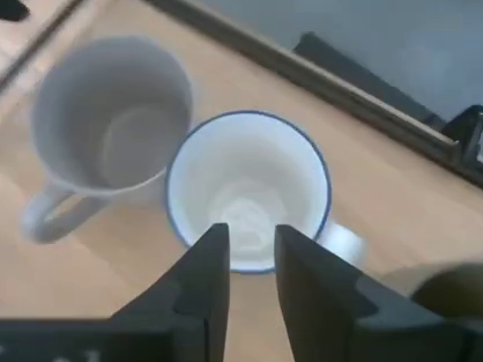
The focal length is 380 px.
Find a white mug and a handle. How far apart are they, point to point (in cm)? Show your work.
White mug: at (249, 176), depth ≈ 22.2 cm
Handle: at (45, 228), depth ≈ 22.8 cm
Gap across the image ≈ 12.7 cm
Depth gap = 22.8 - 22.2 = 0.6 cm
Distance = √(gap across the image² + depth gap²) = √(12.7² + 0.6²) = 12.7 cm
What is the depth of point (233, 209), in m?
0.227
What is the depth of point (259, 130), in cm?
20.4
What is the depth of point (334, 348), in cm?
6.5
